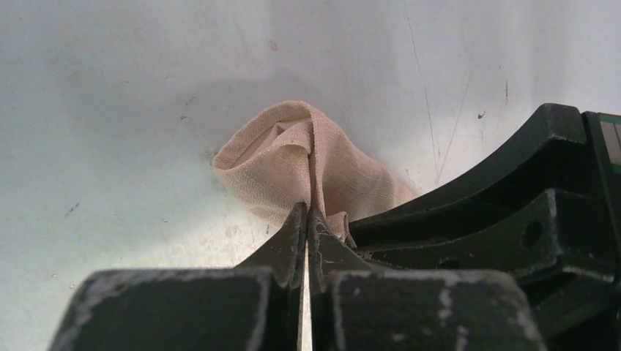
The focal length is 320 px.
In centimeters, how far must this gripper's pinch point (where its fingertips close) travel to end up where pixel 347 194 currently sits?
3.1

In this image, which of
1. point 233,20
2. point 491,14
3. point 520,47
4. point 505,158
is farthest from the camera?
point 520,47

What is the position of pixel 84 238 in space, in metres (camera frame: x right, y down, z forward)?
(-0.100, 0.027, 0.138)

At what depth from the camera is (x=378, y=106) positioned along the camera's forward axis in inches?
8.53

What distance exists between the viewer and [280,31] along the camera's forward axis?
175mm

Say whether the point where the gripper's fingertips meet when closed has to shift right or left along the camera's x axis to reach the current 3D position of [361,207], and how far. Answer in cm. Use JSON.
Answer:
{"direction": "right", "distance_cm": 3.0}

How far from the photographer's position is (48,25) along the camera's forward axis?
12.4cm

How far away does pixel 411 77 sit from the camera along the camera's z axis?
0.230 metres

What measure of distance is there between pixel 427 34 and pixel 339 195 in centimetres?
15.2

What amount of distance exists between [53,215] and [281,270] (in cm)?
11.6

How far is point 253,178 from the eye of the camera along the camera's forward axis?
13.9cm

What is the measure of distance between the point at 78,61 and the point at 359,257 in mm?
138

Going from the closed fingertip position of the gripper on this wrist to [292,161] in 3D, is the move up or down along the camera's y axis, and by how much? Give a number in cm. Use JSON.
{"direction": "up", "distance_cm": 2.5}

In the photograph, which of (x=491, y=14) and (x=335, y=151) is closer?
(x=335, y=151)

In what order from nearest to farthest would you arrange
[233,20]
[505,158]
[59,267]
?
[505,158], [59,267], [233,20]

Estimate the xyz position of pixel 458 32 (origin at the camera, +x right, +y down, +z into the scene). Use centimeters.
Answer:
(11.8, -11.7, 25.3)

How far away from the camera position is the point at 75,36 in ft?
0.423

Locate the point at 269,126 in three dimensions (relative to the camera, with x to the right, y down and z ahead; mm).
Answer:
(-21, -25, 159)

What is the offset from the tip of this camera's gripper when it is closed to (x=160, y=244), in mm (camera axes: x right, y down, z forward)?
(-73, 16, 5)

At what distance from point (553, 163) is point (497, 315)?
0.091 meters

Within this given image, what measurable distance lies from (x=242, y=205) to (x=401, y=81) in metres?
0.143

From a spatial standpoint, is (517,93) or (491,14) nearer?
(491,14)

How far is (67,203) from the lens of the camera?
13.3cm

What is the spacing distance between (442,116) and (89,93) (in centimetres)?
23.4

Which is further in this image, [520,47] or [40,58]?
[520,47]

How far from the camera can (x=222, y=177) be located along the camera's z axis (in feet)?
0.486

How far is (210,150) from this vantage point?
162 mm
